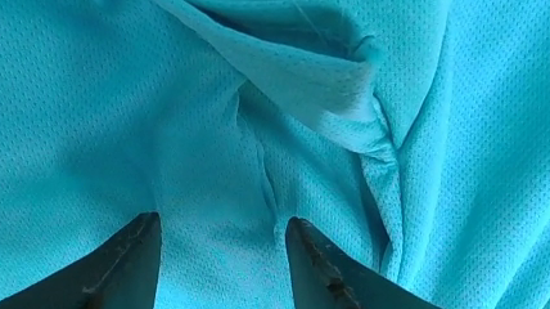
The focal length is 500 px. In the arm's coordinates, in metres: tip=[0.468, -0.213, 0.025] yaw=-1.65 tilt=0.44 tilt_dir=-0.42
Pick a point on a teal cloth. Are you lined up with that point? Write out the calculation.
Teal cloth: pixel (374, 44)
Where the gripper would land: (223, 226)
Error right in the picture ≈ 0.034 m
Error up in the picture ≈ 0.056 m
Picture right, in the arm's axes = (cos(yaw), sin(yaw)) = (cos(-1.65), sin(-1.65)) = (-0.079, -0.997)
Picture up, in the arm's axes = (-sin(yaw), cos(yaw)) = (0.997, -0.079)
Move = error right × picture right + error up × picture up = 0.034 × (-0.079, -0.997) + 0.056 × (0.997, -0.079) = (0.053, -0.038) m
New position = tip + move = (0.468, -0.213) + (0.053, -0.038) = (0.521, -0.251) m
Length of the move = √(0.053² + (-0.038)²) = 0.065 m
Lined up (within 0.02 m)? 0.065 ≥ 0.02, so no
